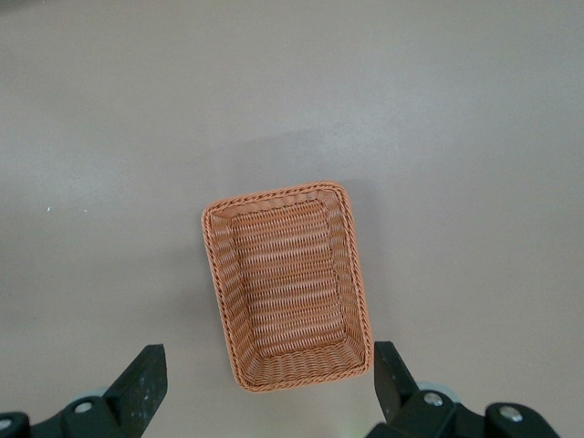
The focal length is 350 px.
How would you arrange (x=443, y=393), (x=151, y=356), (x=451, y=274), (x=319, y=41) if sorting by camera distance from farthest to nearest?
(x=451, y=274) > (x=319, y=41) > (x=151, y=356) > (x=443, y=393)

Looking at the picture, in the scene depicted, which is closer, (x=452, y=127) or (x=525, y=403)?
(x=452, y=127)

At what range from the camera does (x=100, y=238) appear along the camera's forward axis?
2.109 feet

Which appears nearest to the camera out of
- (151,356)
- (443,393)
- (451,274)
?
(443,393)

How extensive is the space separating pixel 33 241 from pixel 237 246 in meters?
0.38

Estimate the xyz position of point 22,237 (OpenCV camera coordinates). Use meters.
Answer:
(-0.504, 0.032, 0.647)

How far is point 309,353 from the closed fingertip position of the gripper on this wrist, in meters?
0.52

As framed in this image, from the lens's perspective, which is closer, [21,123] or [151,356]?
[151,356]

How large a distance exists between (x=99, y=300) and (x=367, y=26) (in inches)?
26.89

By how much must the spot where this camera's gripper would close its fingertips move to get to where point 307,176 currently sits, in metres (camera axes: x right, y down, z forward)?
(0.033, -0.136, 0.455)

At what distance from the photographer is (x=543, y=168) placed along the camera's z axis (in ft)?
1.98

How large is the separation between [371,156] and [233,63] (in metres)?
0.29

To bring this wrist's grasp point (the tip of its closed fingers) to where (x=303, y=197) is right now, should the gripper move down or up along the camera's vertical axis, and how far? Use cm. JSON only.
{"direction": "up", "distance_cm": 9.8}

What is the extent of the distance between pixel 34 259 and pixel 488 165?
0.84 metres

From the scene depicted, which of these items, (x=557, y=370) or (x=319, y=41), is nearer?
(x=319, y=41)

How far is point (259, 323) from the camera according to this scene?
2.128 feet

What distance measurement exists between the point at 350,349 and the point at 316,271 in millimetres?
152

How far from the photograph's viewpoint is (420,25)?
0.58 metres

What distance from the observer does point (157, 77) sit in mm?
607

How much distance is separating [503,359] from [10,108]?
39.39 inches

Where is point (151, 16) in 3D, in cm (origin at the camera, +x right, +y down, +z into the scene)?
(-24.2, -34.7, 59.5)

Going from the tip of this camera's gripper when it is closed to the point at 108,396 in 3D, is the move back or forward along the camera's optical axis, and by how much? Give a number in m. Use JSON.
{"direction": "back", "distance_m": 0.050}

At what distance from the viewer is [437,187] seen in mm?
614

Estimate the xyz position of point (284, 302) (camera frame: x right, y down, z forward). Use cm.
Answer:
(-1.8, 14.9, 64.2)

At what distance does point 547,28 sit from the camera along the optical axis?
1.896 ft

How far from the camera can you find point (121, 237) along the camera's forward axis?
0.64m

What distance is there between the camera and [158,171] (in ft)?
2.05
